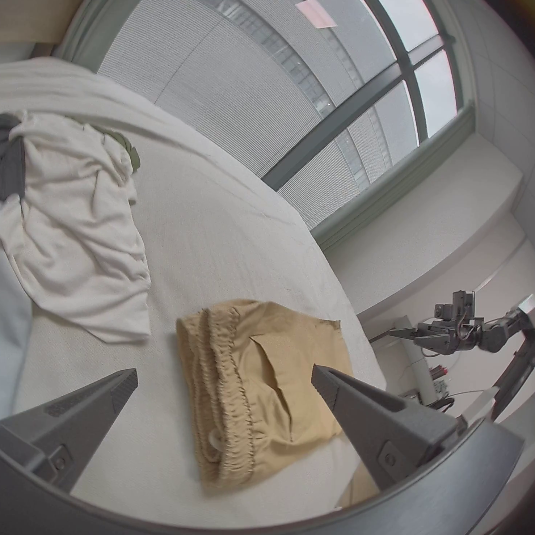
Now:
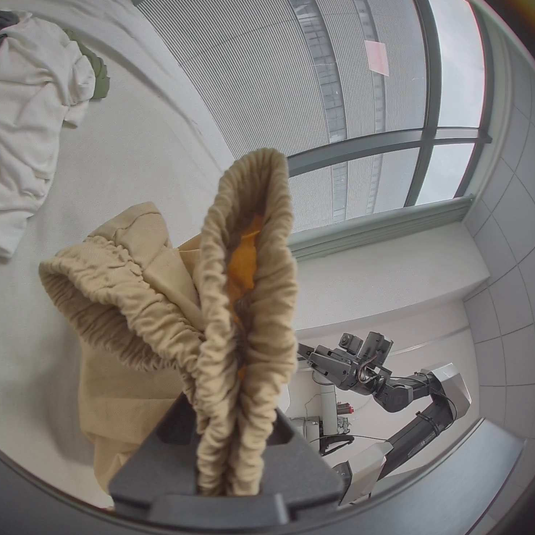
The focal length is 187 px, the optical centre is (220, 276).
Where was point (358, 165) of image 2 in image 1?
[357, 126]
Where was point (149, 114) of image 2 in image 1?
[176, 166]
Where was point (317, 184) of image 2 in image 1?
[330, 160]
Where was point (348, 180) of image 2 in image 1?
[353, 141]
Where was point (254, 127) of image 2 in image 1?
[252, 136]
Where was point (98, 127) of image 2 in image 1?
[150, 195]
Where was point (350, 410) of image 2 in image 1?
[444, 371]
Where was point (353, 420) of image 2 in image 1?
[449, 381]
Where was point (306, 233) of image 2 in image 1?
[341, 211]
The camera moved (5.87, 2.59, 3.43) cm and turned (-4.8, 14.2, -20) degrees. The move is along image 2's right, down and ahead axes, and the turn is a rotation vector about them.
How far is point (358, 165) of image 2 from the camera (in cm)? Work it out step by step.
Same point in image 1: (357, 126)
Lens distortion: too large to triangulate
Estimated depth ≈ 112.6 cm
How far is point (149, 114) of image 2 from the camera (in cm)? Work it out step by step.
Same point in image 1: (176, 166)
Lens distortion: too large to triangulate
Estimated depth ≈ 30.3 cm
